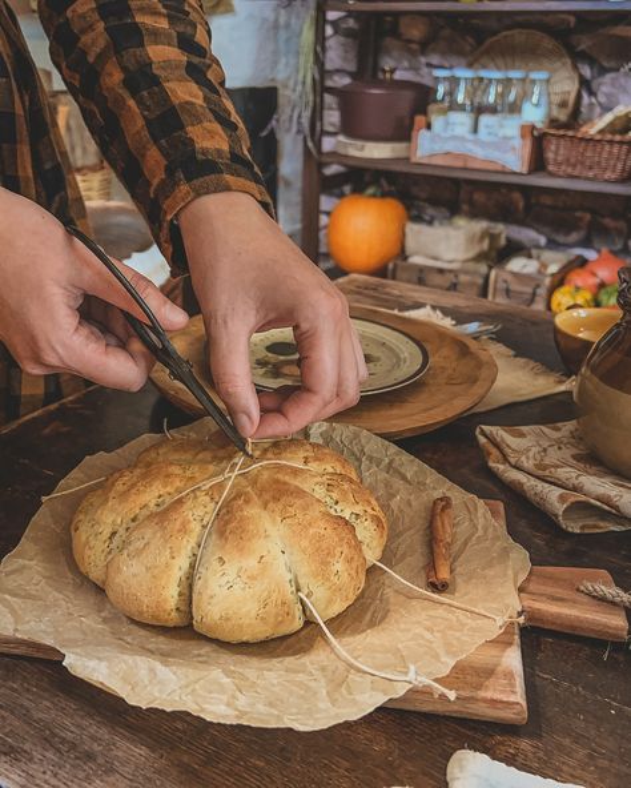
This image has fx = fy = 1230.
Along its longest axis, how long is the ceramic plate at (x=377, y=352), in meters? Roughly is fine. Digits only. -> 0.18
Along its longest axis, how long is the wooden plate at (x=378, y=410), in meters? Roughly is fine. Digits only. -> 0.34
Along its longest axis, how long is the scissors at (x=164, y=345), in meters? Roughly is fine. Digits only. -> 0.21
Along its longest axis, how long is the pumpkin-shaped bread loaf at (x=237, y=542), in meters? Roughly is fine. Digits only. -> 0.23
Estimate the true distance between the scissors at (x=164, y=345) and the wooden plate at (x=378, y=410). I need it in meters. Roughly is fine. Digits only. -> 0.33
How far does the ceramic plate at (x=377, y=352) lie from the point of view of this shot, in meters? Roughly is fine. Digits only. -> 1.30
